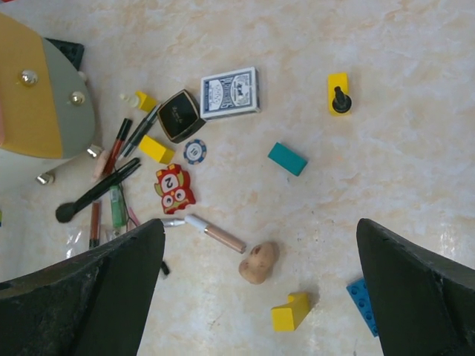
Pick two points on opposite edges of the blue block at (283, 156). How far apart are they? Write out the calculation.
Physical span ≈ 5.1 cm
Edge pixels: (272, 149), (302, 169)
Apparent span = √((302 − 272)² + (169 − 149)²) = 36 px
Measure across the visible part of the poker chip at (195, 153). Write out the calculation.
Physical span ≈ 3.9 cm
Edge pixels: (195, 139), (195, 164)
Apparent span = 164 − 139 = 25 px
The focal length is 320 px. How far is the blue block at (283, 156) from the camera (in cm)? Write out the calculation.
Distance from the camera = focal length × physical span / apparent span = 320 × 5.1 / 36 = 45.3 cm
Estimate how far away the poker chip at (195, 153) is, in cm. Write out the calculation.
Distance from the camera = focal length × physical span / apparent span = 320 × 3.9 / 25 = 49.9 cm
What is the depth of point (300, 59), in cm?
46.4
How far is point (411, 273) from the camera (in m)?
0.094
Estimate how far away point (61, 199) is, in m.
0.585
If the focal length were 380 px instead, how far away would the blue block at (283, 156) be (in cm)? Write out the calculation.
Distance from the camera = focal length × physical span / apparent span = 380 × 5.1 / 36 = 53.8 cm
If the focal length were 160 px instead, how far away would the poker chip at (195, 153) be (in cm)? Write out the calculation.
Distance from the camera = focal length × physical span / apparent span = 160 × 3.9 / 25 = 25.0 cm
